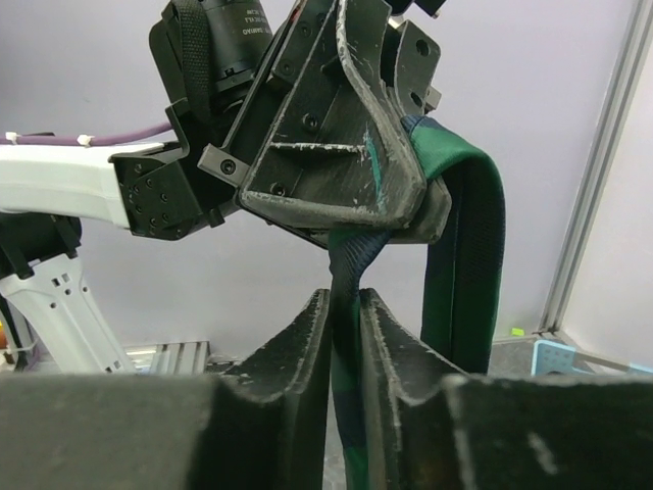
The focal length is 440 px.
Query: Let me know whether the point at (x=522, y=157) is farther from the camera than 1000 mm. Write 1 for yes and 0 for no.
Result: 0
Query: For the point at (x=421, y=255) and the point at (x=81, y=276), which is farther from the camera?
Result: the point at (x=421, y=255)
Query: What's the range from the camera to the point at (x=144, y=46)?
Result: 622 mm
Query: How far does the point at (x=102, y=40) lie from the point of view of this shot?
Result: 614 mm
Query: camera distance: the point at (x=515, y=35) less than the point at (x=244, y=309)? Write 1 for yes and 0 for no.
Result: 1
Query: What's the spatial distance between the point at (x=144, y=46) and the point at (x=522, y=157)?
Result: 632 mm
